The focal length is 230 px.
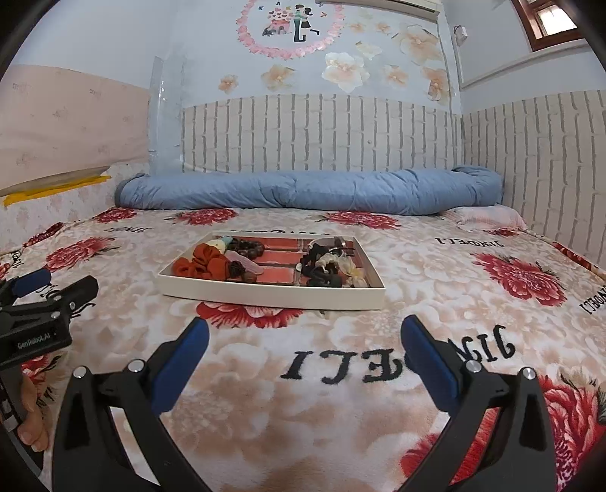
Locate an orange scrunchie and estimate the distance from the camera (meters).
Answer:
(200, 260), 0.348 meters

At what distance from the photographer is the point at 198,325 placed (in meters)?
0.097

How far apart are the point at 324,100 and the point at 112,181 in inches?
50.49

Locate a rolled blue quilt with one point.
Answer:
(303, 189)

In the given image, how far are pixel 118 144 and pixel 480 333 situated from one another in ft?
5.271

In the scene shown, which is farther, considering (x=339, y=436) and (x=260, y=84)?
(x=260, y=84)

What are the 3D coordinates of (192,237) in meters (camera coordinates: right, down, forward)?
(-0.297, -0.029, 0.575)

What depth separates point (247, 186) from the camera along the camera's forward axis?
929 mm

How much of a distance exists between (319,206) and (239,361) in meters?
0.772

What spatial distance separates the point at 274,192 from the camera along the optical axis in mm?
921

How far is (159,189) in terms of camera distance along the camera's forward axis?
94.5 cm

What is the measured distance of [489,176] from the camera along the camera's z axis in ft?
2.585

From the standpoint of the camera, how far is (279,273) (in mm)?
395

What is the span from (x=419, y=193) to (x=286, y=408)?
923 millimetres

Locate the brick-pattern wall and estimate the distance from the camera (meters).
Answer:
(322,132), 1.215 meters

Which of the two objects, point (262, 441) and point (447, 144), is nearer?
point (262, 441)

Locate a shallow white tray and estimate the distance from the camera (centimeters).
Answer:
(264, 295), 29.4 centimeters

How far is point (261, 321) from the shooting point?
0.275 meters

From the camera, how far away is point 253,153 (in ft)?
4.191

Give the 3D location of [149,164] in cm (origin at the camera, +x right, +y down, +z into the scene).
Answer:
(-102.2, -55.2, 122.2)
